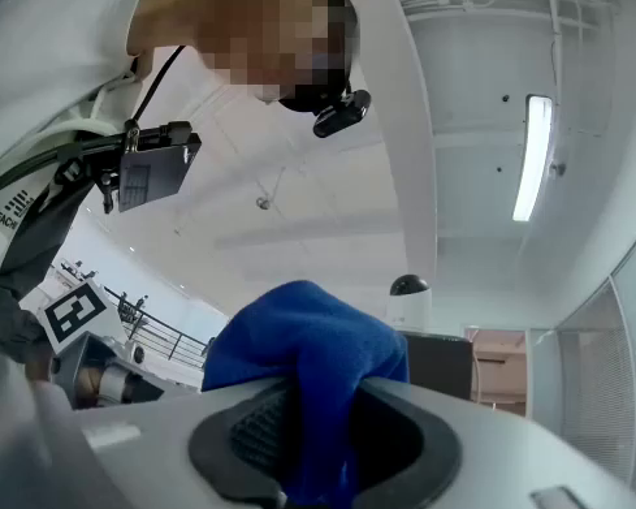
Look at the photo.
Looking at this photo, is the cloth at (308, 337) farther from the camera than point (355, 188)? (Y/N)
N.

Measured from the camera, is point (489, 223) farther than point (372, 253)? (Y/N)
N.

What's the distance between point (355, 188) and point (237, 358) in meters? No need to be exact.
2.9 m.

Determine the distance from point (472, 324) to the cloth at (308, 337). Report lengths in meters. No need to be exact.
3.2 m.

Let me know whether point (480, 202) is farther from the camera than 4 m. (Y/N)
N.

